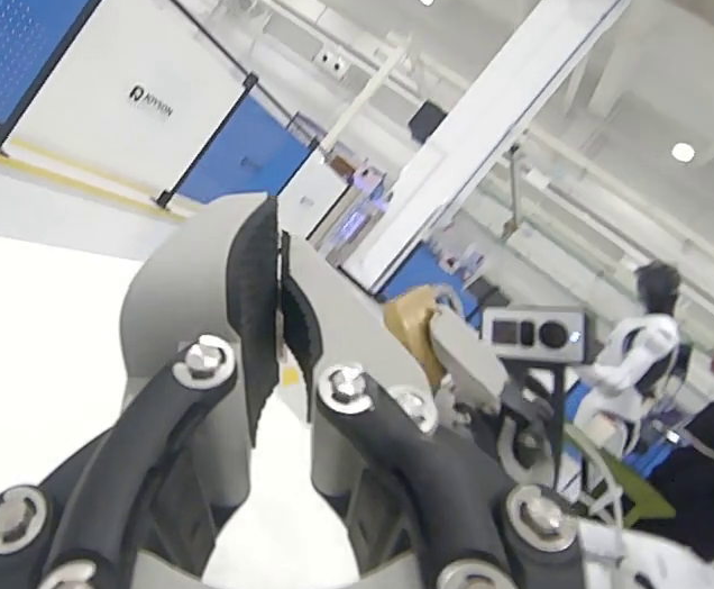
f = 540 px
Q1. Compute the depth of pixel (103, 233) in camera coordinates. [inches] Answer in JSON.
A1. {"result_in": 99.8}

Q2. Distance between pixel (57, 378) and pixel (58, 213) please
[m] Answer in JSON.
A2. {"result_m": 2.192}

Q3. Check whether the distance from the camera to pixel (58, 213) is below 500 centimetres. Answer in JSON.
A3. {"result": true}

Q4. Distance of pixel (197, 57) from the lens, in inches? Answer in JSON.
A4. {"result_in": 120.2}

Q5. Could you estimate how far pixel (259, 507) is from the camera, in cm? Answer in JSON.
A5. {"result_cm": 54.2}

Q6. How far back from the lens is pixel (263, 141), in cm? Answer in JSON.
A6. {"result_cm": 427.2}

